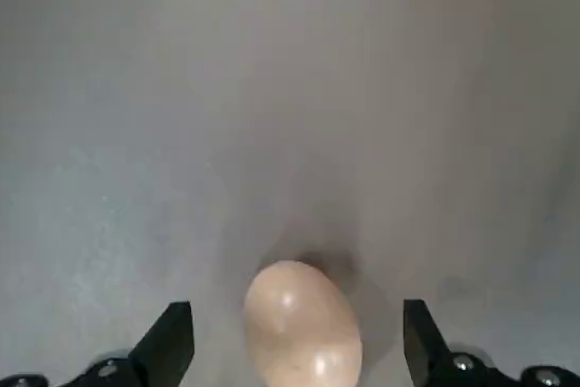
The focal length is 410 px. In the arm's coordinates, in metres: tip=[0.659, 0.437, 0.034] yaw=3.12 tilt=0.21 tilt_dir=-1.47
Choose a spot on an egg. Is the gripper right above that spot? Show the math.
Egg: pixel (301, 335)
Going straight down, the gripper lands at: (301, 308)
Gap right in the image ≈ 0.001 m
Gap up in the image ≈ -0.006 m
Image right, in the arm's axes = (cos(yaw), sin(yaw)) = (cos(3.12), sin(3.12)) = (-1.000, 0.022)
Image up, in the arm's axes = (-sin(yaw), cos(yaw)) = (-0.022, -1.000)
Move = gap right × image right + gap up × image up = 0.001 × (-1.000, 0.022) + (-0.006) × (-0.022, -1.000) = (-0.001, 0.006) m
New position = tip + move = (0.659, 0.437) + (-0.001, 0.006) = (0.658, 0.443) m
Length of the move = √((-0.001)² + 0.006²) = 0.006 m
Lined up (within 0.02 m)? 0.006 < 0.02, so yes
